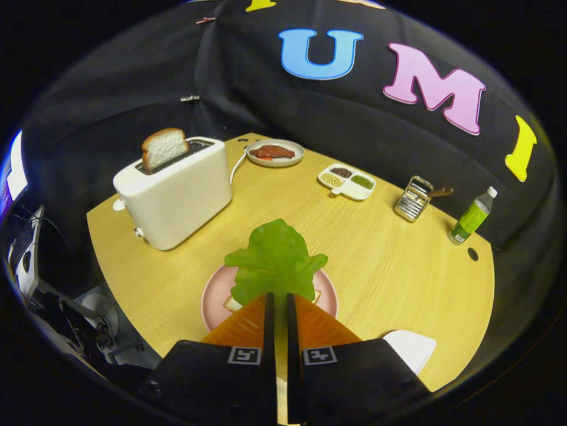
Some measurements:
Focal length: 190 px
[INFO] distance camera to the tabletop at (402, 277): 303 mm
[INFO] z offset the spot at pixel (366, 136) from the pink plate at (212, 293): 342 mm
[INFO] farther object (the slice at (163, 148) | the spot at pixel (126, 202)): The slice at (163, 148)
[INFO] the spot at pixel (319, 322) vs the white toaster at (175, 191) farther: The white toaster at (175, 191)
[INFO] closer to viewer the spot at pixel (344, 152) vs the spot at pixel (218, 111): The spot at pixel (344, 152)
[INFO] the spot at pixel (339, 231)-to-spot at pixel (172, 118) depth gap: 336 mm
